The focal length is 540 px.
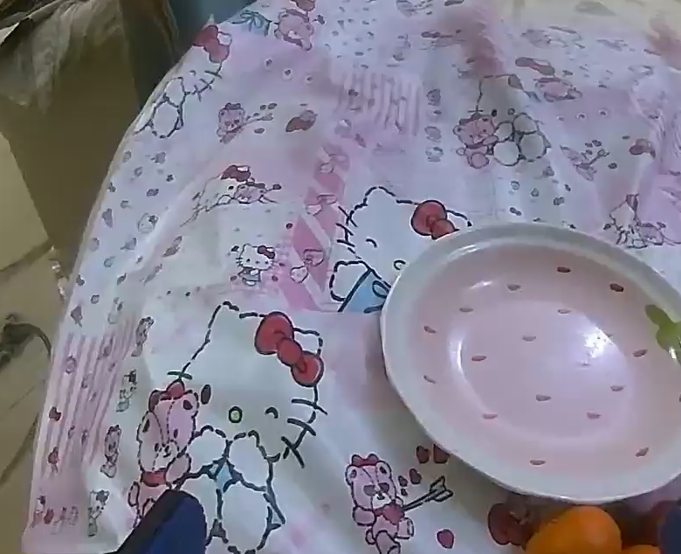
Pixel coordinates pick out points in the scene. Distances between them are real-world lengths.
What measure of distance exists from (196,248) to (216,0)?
326 mm

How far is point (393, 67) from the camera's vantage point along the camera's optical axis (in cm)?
55.0

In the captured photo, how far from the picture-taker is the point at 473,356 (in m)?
0.300

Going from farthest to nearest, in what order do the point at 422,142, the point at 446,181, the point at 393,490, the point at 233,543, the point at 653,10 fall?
the point at 653,10
the point at 422,142
the point at 446,181
the point at 393,490
the point at 233,543

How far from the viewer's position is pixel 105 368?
0.317m

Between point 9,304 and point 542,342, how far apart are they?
116.9 centimetres

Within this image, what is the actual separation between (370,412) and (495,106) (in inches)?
13.35

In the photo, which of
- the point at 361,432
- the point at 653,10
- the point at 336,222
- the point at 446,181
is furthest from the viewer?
the point at 653,10

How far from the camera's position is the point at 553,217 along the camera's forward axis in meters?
0.375

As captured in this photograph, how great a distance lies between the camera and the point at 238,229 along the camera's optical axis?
0.346 m

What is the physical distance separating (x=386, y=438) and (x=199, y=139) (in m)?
0.316

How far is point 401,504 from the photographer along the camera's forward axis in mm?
224

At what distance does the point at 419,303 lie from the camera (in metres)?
0.310

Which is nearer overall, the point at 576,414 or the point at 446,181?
the point at 576,414

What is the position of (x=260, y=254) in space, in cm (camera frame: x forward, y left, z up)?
(33.1, 4.9, 1.4)

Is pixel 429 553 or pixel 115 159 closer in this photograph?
pixel 429 553

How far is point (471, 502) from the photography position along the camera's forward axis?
23.0 centimetres

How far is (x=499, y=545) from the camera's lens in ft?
0.700

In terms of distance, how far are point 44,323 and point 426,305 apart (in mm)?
983

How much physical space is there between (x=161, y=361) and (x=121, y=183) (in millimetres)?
194

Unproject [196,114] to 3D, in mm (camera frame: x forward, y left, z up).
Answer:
(453, 131, 144)

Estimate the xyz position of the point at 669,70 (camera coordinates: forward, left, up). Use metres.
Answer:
(0.527, -0.378, 0.264)

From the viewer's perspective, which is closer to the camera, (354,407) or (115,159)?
(354,407)
